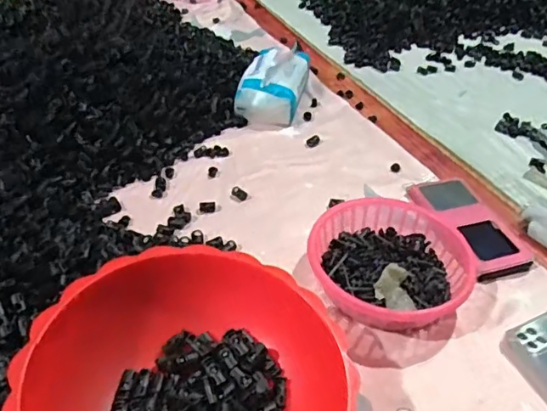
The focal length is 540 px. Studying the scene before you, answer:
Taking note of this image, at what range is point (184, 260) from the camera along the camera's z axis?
485 millimetres

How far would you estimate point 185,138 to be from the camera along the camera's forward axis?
764mm

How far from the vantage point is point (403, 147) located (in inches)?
31.17

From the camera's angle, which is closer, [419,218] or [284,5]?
[419,218]

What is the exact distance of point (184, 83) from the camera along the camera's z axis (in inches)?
31.81

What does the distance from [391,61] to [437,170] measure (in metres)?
0.340

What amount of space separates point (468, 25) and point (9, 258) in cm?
102.1

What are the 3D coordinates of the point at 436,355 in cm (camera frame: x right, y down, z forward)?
(15.6, 14.4, 51.8)

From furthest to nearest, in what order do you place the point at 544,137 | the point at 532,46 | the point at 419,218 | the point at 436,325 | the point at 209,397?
the point at 532,46 > the point at 544,137 > the point at 419,218 > the point at 436,325 > the point at 209,397

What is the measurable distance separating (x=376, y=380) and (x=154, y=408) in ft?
0.658

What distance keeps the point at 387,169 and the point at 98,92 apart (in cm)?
40.9

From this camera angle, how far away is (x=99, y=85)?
0.737 meters

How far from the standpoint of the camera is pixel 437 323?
1.796ft

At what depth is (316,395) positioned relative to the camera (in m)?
0.438

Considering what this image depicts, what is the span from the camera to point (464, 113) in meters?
0.878

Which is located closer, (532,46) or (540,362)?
(540,362)

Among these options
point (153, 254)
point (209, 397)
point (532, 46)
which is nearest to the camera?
point (209, 397)

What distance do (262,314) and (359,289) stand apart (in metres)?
0.122

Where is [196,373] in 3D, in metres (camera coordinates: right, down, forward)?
(-0.066, 0.143, 0.459)

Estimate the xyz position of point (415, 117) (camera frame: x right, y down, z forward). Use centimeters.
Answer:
(23.2, -14.3, 87.9)

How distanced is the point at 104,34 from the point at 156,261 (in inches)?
19.18

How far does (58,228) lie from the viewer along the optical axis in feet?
1.917

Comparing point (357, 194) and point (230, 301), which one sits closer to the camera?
point (230, 301)
